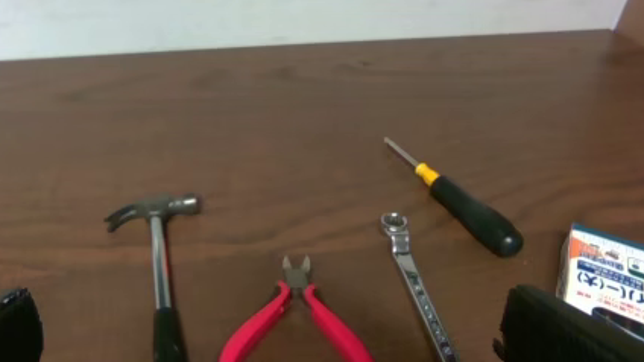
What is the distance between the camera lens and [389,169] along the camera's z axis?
0.417 meters

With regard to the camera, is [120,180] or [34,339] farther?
[120,180]

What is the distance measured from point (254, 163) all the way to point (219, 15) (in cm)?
24.2

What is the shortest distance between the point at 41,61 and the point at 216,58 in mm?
209

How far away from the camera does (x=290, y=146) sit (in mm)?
435

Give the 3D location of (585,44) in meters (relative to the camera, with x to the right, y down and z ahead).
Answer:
(0.325, -0.170, 0.643)

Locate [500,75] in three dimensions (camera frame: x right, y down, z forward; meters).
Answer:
(0.195, -0.118, 0.564)

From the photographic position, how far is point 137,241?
33.3cm

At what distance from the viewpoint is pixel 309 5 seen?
57.6cm

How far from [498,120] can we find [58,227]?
39.6 centimetres

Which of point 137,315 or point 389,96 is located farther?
point 389,96

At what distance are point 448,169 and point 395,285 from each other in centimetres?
13.8

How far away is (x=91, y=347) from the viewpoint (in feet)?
0.878

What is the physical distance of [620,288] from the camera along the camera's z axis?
0.994 feet

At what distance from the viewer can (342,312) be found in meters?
0.302

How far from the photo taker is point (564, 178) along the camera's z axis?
16.55 inches

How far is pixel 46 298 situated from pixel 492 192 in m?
0.327

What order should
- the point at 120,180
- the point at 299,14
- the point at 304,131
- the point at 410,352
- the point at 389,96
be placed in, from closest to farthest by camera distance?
the point at 410,352 → the point at 120,180 → the point at 304,131 → the point at 389,96 → the point at 299,14

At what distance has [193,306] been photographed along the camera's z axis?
296 mm

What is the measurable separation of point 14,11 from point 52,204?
0.295 m

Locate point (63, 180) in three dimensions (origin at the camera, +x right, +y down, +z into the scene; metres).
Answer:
(-0.210, 0.000, 0.379)

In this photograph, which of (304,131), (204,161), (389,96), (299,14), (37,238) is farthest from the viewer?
(299,14)

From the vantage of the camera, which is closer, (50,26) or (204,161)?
(204,161)
